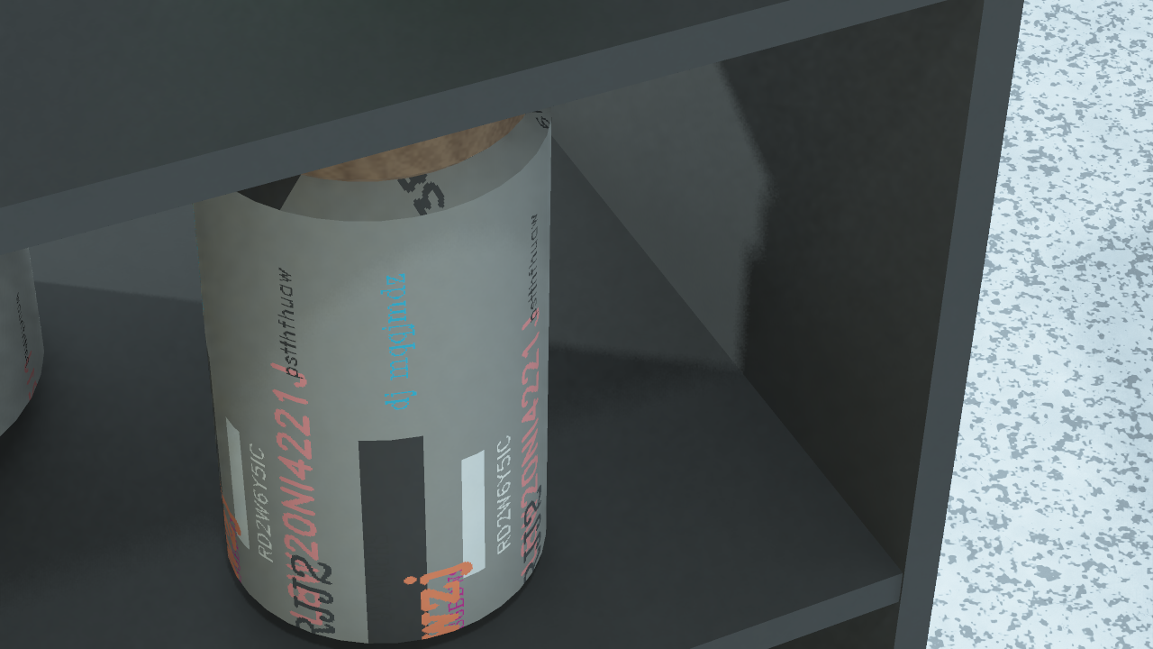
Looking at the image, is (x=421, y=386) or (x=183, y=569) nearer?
(x=421, y=386)

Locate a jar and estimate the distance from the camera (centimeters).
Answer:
[385,381], 47.1 centimeters

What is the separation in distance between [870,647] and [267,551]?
5.44 inches

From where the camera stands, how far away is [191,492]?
556 millimetres

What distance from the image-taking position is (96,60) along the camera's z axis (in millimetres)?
413

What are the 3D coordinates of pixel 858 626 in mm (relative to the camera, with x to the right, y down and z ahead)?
(61, 65, 568)

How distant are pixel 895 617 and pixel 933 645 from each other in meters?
1.42

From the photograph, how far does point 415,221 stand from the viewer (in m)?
0.45

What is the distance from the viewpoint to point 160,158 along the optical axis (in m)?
0.39

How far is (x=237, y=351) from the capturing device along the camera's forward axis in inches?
18.90

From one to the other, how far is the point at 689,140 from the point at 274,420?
13.8cm

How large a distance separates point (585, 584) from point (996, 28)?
151 millimetres

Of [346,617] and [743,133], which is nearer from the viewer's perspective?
[346,617]

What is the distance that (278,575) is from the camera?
1.679 ft

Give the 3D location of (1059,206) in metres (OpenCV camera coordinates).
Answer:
(0.436, -0.106, 2.360)

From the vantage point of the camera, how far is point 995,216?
2.35 metres

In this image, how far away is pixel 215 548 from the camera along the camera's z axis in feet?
1.78

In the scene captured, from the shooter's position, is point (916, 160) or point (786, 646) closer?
point (916, 160)
